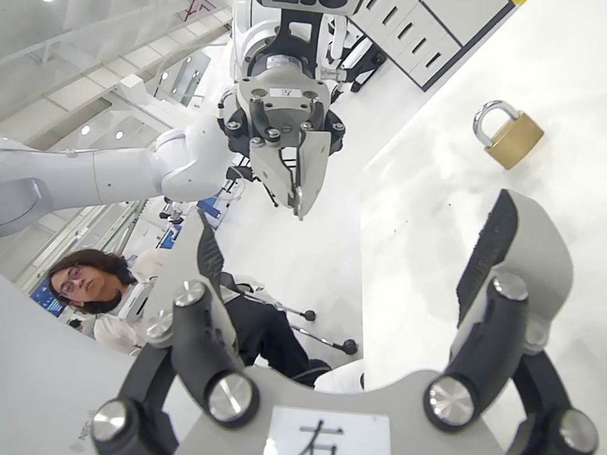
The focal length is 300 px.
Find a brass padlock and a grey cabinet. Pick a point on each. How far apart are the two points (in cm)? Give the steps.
Brass padlock: pixel (509, 133), depth ~ 25.1 cm
Grey cabinet: pixel (428, 6), depth ~ 187.2 cm
Gap in the image plane ~ 123.7 cm
Depth gap = 187.2 - 25.1 = 162.1 cm
Straight-line distance = sqrt(gap in the image plane**2 + depth gap**2) = sqrt(123.7**2 + 162.1**2) = 203.9 cm
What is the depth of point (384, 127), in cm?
247.9
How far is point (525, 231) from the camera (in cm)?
7.7
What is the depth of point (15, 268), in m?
4.091
